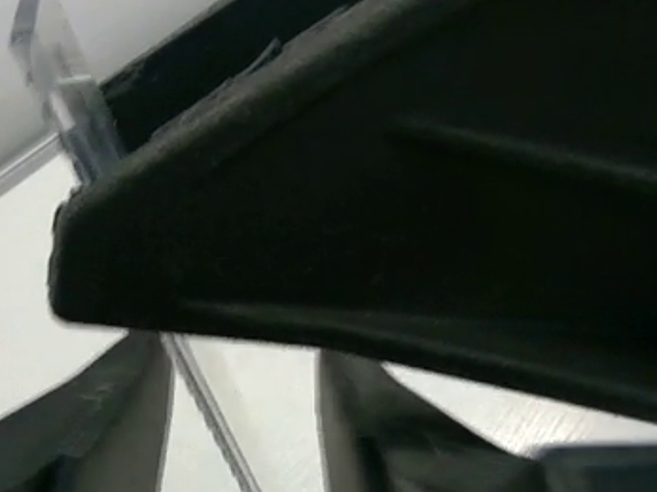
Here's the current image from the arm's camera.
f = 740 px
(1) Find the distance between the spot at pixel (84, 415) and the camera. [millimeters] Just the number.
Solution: 92
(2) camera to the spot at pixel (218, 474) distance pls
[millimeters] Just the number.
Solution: 485
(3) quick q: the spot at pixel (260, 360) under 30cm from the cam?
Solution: No
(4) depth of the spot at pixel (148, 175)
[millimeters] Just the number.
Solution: 68
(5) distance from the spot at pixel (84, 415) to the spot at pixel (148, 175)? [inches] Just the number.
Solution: 1.6
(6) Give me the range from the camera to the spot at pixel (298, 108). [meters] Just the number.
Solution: 0.067
